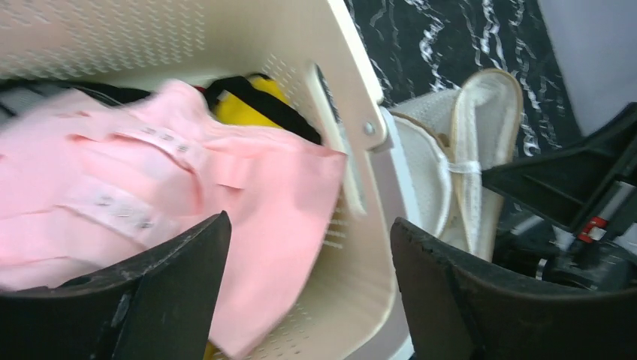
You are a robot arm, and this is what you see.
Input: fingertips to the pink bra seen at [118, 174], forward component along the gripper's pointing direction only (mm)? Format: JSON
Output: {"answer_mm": 30}
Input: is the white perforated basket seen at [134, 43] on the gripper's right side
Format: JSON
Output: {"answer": false}
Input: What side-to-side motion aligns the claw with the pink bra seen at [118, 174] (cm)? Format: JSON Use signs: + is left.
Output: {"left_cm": 10.0}
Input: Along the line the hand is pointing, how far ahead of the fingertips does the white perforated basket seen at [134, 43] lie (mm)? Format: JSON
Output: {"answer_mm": 152}
